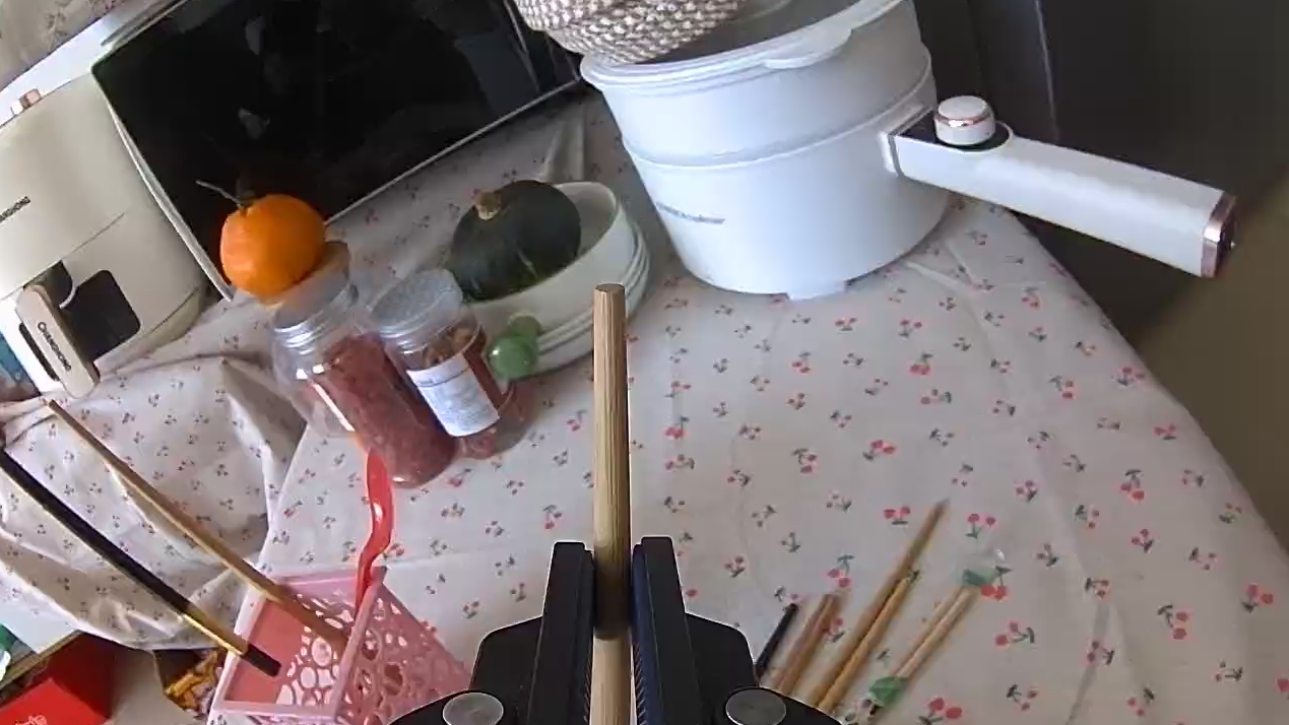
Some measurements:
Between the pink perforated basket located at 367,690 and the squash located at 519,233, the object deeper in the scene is the squash.
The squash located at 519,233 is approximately 101 millimetres in width.
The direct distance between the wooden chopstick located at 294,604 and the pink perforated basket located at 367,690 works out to 76 millimetres.
